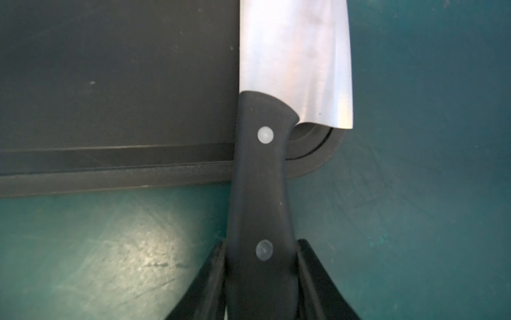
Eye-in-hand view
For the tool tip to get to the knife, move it two centimetres to the right, nine centimetres up and six centimetres forward.
